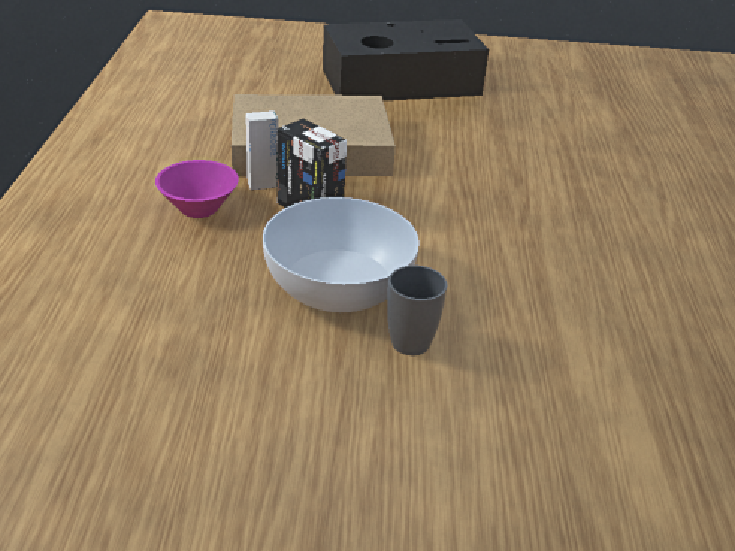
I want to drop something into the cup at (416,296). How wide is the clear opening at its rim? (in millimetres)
Approx. 44 mm.
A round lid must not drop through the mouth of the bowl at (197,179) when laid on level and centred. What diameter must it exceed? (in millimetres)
Approx. 75 mm.
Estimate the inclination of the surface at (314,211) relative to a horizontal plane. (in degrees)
Approx. 82°.
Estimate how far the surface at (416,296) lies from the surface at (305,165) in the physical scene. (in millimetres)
Approx. 198 mm.
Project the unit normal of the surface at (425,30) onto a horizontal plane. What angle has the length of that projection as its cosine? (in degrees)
Approx. 90°.
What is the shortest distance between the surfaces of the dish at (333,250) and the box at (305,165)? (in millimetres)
Approx. 27 mm.
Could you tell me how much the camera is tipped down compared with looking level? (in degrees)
Approx. 36°.
